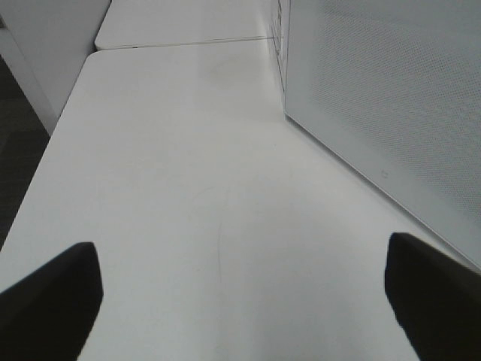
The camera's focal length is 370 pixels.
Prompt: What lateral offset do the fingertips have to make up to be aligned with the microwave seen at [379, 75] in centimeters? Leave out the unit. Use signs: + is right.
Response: 13.5

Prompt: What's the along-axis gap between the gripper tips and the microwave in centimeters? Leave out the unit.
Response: 25.2

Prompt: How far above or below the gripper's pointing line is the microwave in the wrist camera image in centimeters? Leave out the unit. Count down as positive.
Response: -2.6

